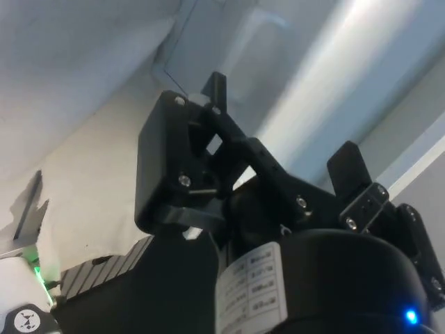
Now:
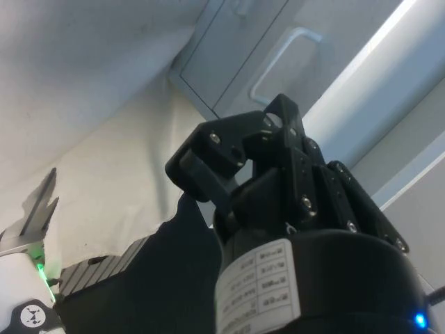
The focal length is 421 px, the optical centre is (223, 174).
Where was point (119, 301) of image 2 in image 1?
[128, 300]
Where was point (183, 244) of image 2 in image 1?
[191, 241]
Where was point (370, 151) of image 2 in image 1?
[360, 141]
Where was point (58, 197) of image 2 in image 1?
[47, 200]
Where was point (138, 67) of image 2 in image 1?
[116, 63]
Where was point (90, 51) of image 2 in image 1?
[61, 48]
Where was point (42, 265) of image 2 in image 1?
[39, 268]
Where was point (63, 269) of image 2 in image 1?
[65, 271]
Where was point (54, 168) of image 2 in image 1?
[39, 171]
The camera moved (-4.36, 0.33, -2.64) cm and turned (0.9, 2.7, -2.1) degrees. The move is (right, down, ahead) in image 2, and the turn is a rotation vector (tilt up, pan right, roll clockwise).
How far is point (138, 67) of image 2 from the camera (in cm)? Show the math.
Same point in image 1: (116, 63)
Lens distortion: small
Without the rotation = (116, 63) rotated by (-0.9, -2.7, 2.1) degrees = (99, 64)
Disparity in x = 99 - 138 = -39 px
Pixels from centre = 99 - 223 = -124 px
Depth = (focal length · move right - pixels from centre · move ahead) / disparity = (421 · (-4.36) - (-124) · (-2.64)) / (-39) = (-1835.56 - 327.36) / (-39) = -2162.92 / (-39) = 55.5 cm
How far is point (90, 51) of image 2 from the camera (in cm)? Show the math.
Same point in image 1: (61, 48)
Lens distortion: small
Without the rotation = (61, 48) rotated by (-0.9, -2.7, 2.1) degrees = (43, 47)
Disparity in x = 43 - 90 = -47 px
Pixels from centre = 43 - 223 = -180 px
Depth = (focal length · move right - pixels from centre · move ahead) / disparity = (421 · (-4.36) - (-180) · (-2.64)) / (-47) = (-1835.56 - 475.2) / (-47) = -2310.76 / (-47) = 49.2 cm
